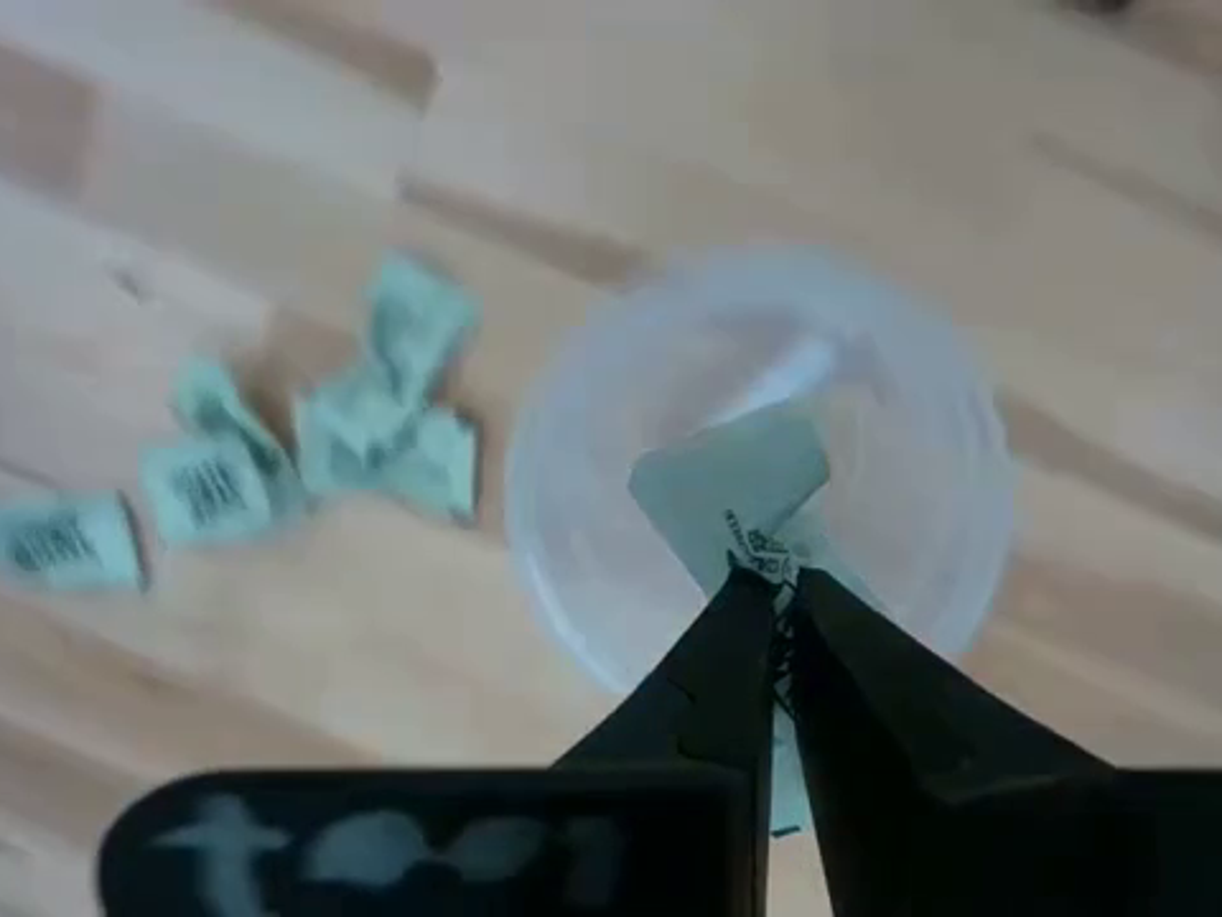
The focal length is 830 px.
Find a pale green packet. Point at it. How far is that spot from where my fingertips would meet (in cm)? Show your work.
Where the fingertips would meet: pixel (789, 610), depth ~ 11.0 cm
Pale green packet: pixel (54, 538), depth ~ 28.3 cm
Forward = object depth - fingertip depth = 28.3 - 11.0 = 17.3 cm
Right of the fingertips ~ -23.9 cm
Down from the fingertips ~ 0.6 cm
Total distance = sqrt(forward**2 + right**2 + down**2) = sqrt(17.3**2 + (-23.9)**2 + 0.6**2) = 29.5 cm
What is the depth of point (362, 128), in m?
0.259
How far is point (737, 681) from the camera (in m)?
0.074
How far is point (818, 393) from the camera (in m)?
0.259
